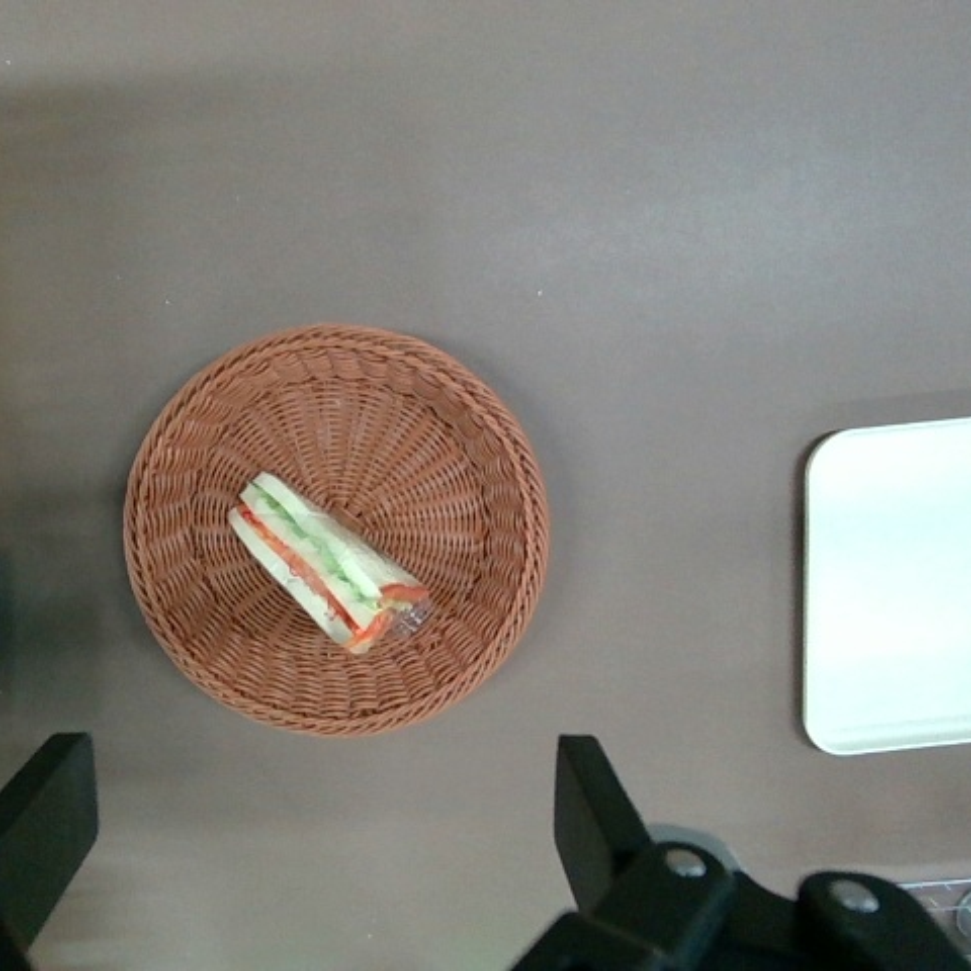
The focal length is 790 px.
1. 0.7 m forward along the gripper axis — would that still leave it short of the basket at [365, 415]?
no
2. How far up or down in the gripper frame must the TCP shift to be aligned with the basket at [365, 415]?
up by 0.042 m
